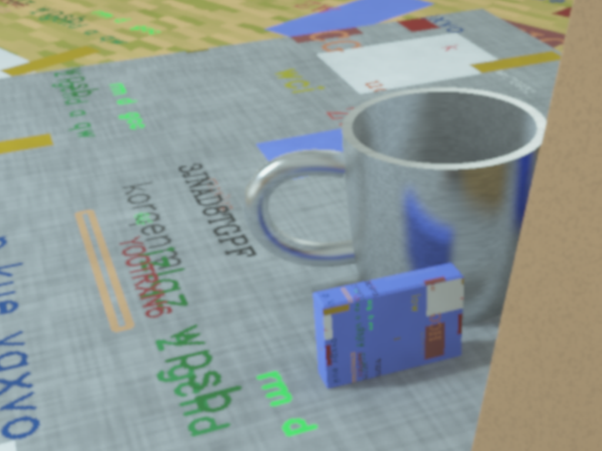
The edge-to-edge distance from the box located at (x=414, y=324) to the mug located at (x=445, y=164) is 0.7 centimetres.
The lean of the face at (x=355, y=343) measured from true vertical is 0°.
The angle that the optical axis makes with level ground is 28°.
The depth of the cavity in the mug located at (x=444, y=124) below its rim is 6.2 centimetres.
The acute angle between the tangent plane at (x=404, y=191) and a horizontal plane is 89°.
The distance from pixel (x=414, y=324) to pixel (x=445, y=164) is 5.7 centimetres.
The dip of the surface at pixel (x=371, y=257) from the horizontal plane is 85°.
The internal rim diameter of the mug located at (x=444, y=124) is 7.0 centimetres.
